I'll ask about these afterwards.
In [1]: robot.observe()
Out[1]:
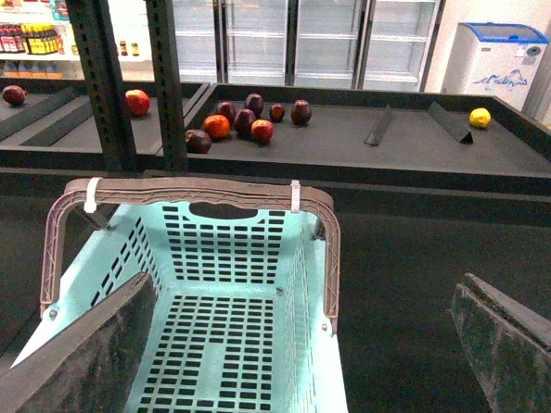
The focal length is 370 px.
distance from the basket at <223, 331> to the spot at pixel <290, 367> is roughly fourteen centimetres
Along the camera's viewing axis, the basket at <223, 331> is fifty-seven centimetres out.
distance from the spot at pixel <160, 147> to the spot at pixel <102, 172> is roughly seventeen centimetres
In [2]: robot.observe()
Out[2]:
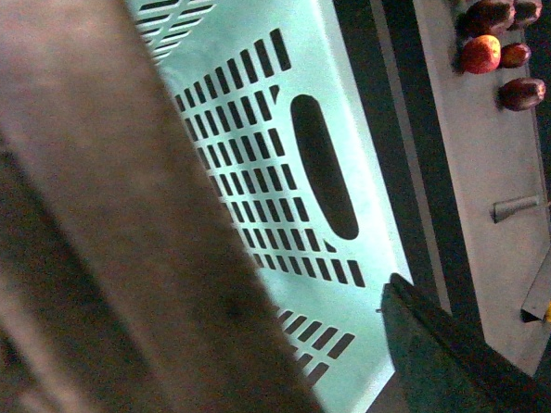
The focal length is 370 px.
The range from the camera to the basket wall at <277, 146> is twenty-seven centimetres.
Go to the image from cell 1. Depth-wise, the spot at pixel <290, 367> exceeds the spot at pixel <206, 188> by thirteen centimetres.
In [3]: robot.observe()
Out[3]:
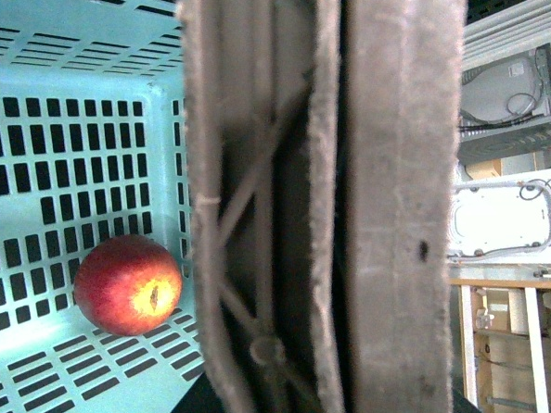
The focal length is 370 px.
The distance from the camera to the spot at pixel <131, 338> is twenty-nine centimetres.
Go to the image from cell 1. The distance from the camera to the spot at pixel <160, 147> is one hundred two centimetres.
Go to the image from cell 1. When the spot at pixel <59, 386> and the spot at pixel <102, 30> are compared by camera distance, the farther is the spot at pixel <102, 30>.
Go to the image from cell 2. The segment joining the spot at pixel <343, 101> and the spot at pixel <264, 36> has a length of seven centimetres.
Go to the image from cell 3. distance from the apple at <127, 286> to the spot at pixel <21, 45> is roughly sixteen centimetres
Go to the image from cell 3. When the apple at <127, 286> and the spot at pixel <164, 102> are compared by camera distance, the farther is the spot at pixel <164, 102>.
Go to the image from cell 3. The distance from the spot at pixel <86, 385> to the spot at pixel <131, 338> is five centimetres.
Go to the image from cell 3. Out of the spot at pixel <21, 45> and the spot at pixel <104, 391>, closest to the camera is the spot at pixel <21, 45>.
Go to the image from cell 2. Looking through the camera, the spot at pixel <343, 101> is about twenty-two centimetres away.
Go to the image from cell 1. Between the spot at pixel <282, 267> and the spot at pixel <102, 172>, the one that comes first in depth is the spot at pixel <282, 267>.
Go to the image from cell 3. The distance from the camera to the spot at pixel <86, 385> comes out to twenty-five centimetres.
